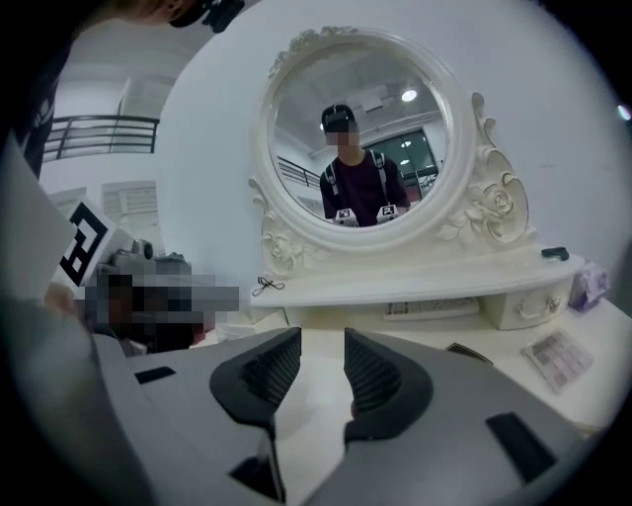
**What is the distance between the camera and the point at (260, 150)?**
About 37.1 centimetres.

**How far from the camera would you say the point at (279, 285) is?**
About 38.4 centimetres.

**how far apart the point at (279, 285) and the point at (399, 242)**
About 30.2 centimetres.

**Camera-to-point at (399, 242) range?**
About 26.9 centimetres.

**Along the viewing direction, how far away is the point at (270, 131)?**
About 37.5 centimetres.

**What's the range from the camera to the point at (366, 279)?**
About 29.2 centimetres.

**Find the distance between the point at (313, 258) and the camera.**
About 37.9 centimetres.

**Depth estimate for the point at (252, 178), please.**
About 38.8 centimetres.

